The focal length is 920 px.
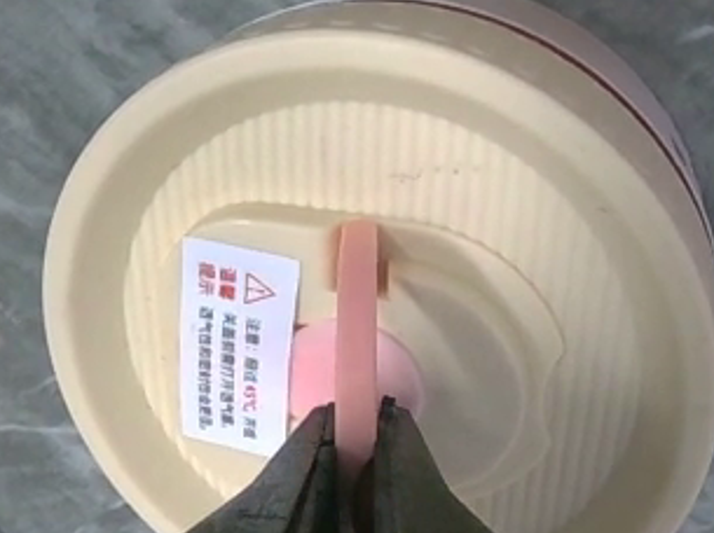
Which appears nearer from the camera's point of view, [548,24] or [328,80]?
[328,80]

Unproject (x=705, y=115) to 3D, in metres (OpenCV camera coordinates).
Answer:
(0.069, -0.030, 0.182)

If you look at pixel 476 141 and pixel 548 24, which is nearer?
pixel 476 141

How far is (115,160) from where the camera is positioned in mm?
145

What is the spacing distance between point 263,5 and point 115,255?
0.232 ft

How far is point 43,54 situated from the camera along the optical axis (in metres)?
0.220

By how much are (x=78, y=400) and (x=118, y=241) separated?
0.032m

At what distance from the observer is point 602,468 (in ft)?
0.504

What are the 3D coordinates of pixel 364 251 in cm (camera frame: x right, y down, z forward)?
(0.1, -0.2, 14.1)

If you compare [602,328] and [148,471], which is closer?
[602,328]

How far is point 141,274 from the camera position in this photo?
16.1 cm

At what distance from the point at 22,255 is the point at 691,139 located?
0.169 metres

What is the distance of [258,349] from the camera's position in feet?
0.506

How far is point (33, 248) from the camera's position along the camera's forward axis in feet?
0.803

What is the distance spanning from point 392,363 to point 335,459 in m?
0.032

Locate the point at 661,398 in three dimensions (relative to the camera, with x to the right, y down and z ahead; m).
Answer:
(0.048, 0.021, 0.143)

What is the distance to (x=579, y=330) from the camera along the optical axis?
14.4 centimetres

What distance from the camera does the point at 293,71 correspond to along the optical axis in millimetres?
133

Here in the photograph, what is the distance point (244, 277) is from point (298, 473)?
46mm

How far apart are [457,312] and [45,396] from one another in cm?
16.2

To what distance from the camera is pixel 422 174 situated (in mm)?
138
